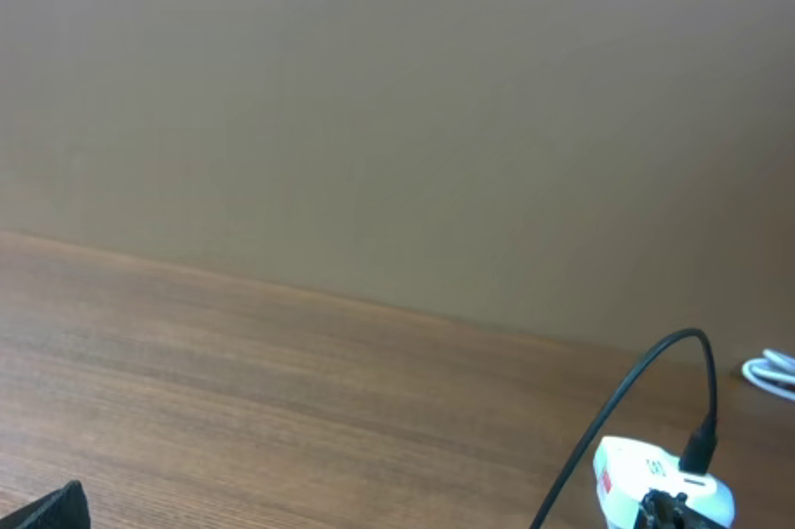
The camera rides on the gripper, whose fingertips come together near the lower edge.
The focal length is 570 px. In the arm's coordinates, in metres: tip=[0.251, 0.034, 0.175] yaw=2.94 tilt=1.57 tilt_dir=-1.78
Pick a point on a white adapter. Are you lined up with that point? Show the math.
White adapter: pixel (635, 467)
Where the gripper would land if it went straight down: below the picture
Error right in the picture ≈ 0.180 m
Error up in the picture ≈ 0.192 m
Picture right, in the arm's axes = (cos(yaw), sin(yaw)) = (cos(2.94), sin(2.94)) = (-0.980, 0.200)
Picture up, in the arm's axes = (-sin(yaw), cos(yaw)) = (-0.200, -0.980)
Move = error right × picture right + error up × picture up = 0.180 × (-0.980, 0.200) + 0.192 × (-0.200, -0.980) = (-0.215, -0.152) m
Target = tip + move = (0.251, 0.034) + (-0.215, -0.152) = (0.036, -0.118) m
Length of the move = √((-0.215)² + (-0.152)²) = 0.263 m
Lined up (within 0.02 m)? 0.263 ≥ 0.02, so no
